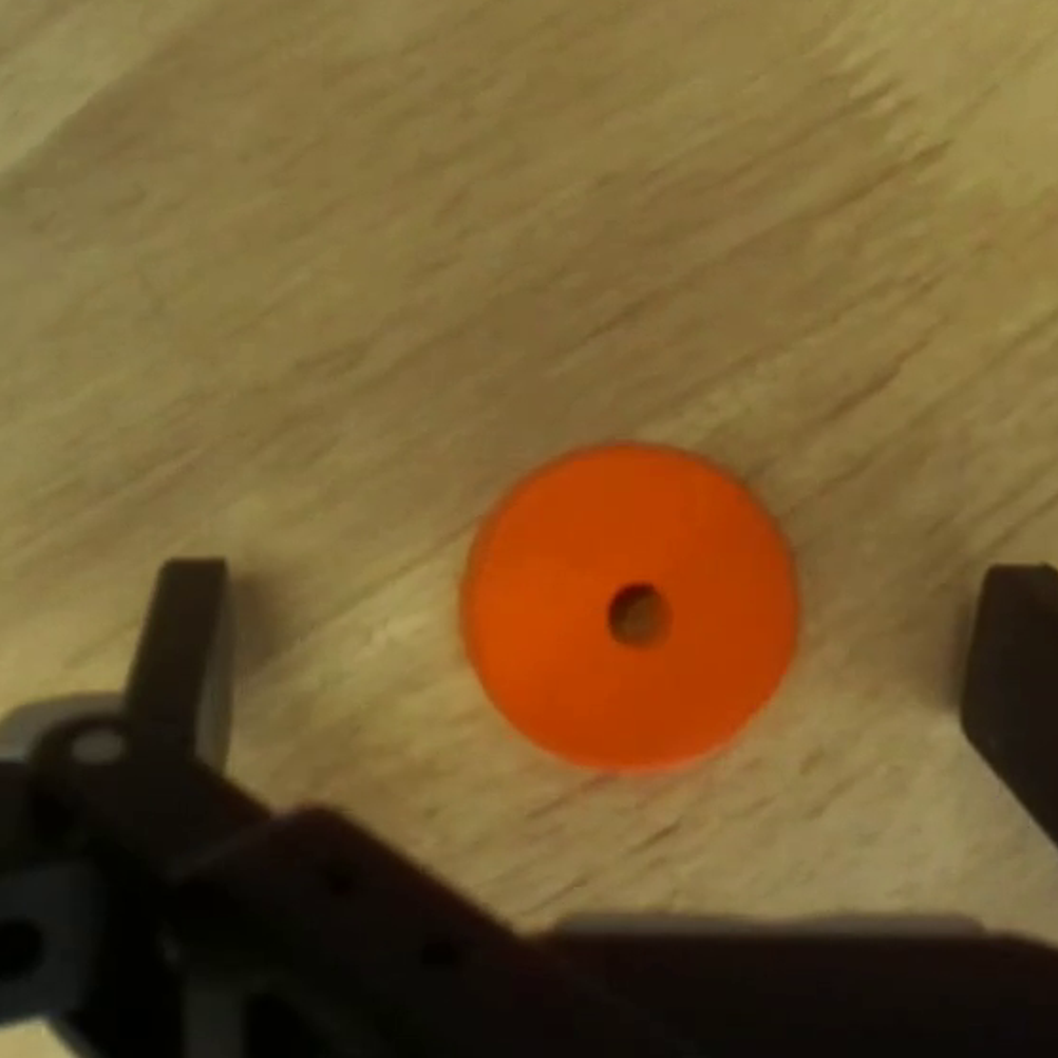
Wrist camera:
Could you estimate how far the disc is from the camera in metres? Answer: 0.154 m.
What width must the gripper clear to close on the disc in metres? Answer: 0.037 m.
